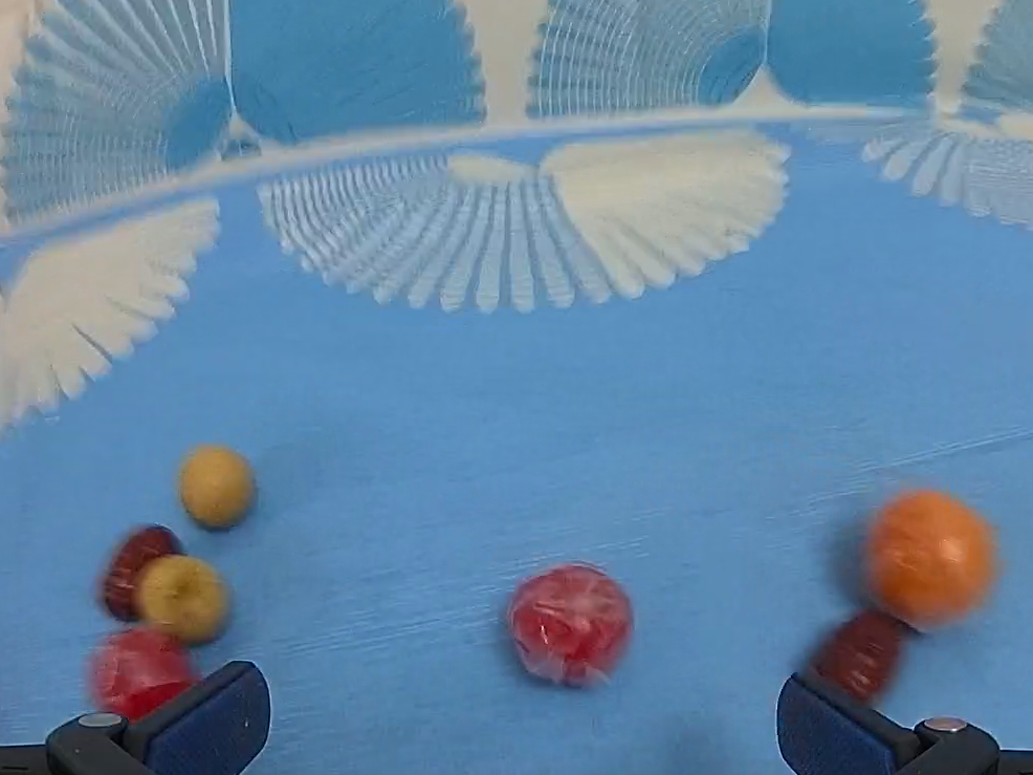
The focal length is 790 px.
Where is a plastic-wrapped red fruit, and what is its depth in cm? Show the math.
Pixel: (569, 618)
Edge pixels: (516, 648), (629, 603)
Apparent size = √((629 - 516)² + (648 - 603)²) = 122 px
Actual size ≈ 3.1 cm
Depth = focal length × actual size / apparent size = 790 × 3.1 / 122 = 20.1 cm
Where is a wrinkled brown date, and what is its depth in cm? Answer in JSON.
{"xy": [859, 655], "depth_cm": 18.7}
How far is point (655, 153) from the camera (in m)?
0.39
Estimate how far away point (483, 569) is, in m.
0.23
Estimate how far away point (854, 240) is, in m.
0.33
